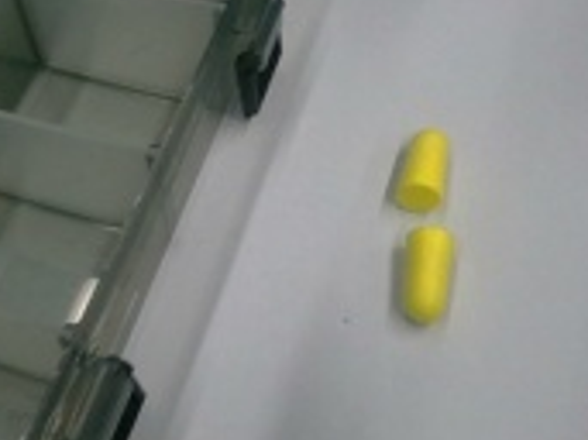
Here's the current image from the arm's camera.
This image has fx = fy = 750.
Input: Guess how far the spot at pixel (8,403) is from the lens.
Output: 7.1 inches
Input: Does the latches seen at (101,417) fall at a range of less than 8.6 inches from the camera? True or false?
Output: true
Input: the depth at the spot at pixel (483,53)?
Output: 10.0 inches
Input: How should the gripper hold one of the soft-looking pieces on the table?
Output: Gently, with a light squeeze
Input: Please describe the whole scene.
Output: Two yellow, bullet-shaped plugs that look like foam earplugs lie on a pale surface on the right. On the left is part of a clear plastic box with divided compartments and dark latches along its edge.
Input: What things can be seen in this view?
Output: Two yellow earplugs and a clear compartment box
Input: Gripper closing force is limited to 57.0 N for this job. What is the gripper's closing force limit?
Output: 57.0 N
